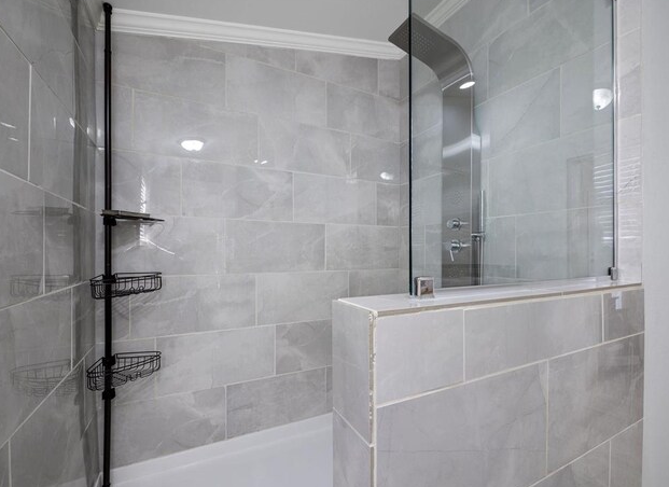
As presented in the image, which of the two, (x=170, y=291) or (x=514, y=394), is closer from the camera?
(x=514, y=394)

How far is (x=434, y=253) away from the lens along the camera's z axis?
2.29 ft

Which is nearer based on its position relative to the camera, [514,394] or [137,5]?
[514,394]

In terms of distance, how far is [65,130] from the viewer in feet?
3.07

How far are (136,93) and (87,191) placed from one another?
48 cm

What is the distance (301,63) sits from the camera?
1608mm

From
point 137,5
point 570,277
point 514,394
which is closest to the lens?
point 514,394

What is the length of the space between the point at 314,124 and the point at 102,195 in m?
1.00

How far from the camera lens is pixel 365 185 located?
1.75 m

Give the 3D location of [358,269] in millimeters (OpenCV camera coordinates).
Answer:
(130, 145, 1717)

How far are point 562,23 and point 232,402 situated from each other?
190cm

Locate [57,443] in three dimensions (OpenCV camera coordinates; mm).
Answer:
(-753, 544, 848)

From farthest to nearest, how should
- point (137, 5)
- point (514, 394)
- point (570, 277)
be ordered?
1. point (137, 5)
2. point (570, 277)
3. point (514, 394)

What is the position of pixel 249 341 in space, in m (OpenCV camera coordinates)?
(-0.40, 0.46, 1.47)

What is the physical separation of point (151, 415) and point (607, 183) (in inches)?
74.0

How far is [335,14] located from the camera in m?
1.46

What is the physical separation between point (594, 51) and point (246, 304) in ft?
5.20

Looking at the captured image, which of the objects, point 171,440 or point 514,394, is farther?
point 171,440

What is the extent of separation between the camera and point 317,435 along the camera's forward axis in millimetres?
1557

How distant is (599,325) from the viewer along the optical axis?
0.79 metres

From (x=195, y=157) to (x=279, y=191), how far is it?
40 centimetres

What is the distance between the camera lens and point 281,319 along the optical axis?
5.03ft

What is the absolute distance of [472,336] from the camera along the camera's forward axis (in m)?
0.58
